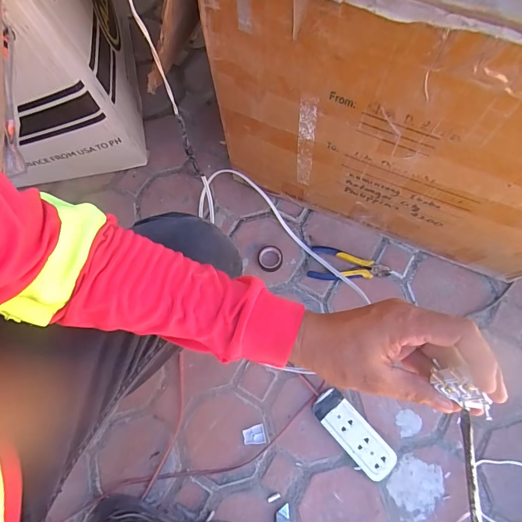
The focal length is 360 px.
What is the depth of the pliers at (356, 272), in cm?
70.1
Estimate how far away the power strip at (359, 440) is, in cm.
61.9
